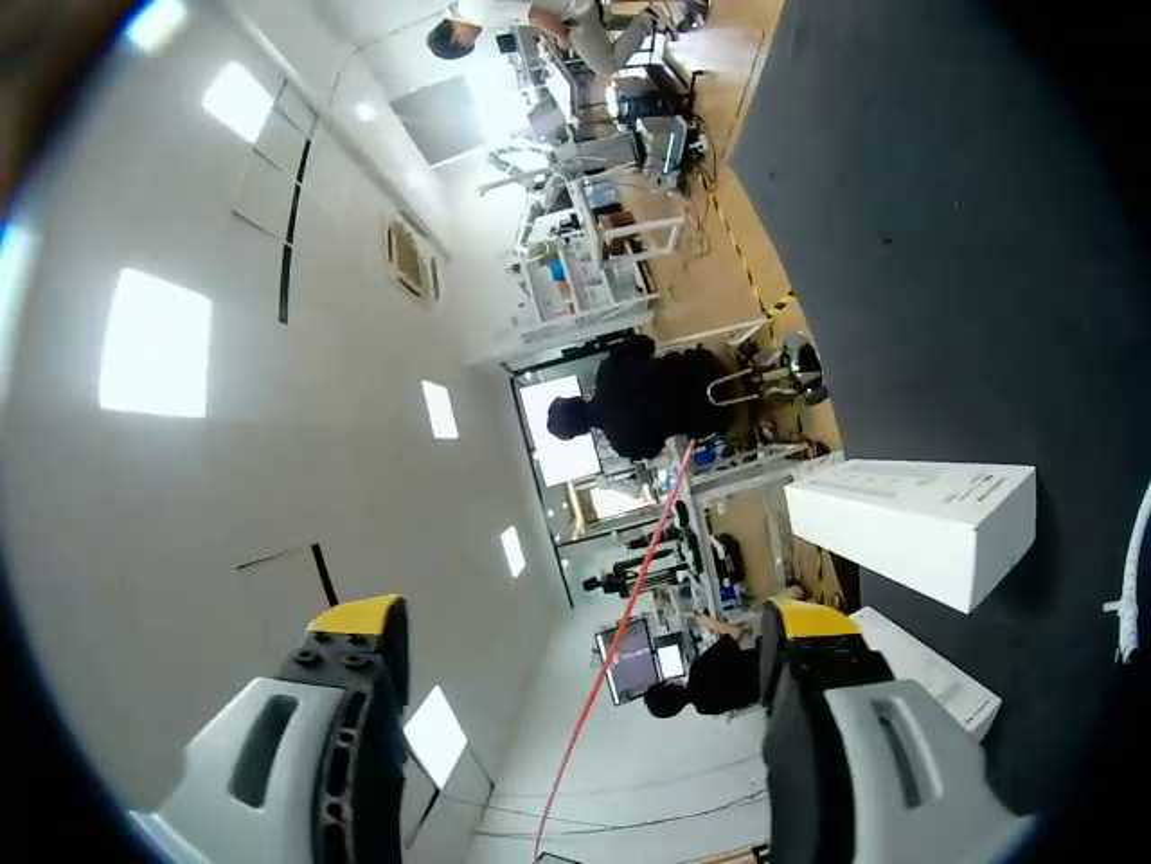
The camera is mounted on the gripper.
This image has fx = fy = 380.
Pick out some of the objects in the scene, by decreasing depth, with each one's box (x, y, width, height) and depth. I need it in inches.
computer monitor: [656, 644, 29, 36], 89.1 in
computer monitor: [595, 617, 67, 89], 87.3 in
white metal workbench: [669, 439, 173, 178], 74.7 in
office chair: [707, 333, 122, 74], 65.5 in

